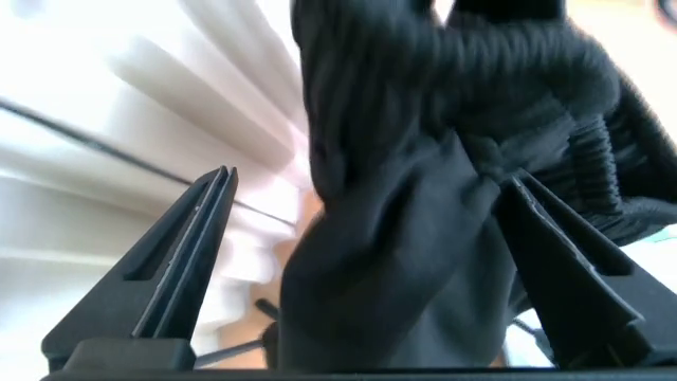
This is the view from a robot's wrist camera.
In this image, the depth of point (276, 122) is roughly 107.2 cm.
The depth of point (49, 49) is 51.6 cm.
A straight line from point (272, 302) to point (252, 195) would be 50.5 cm long.
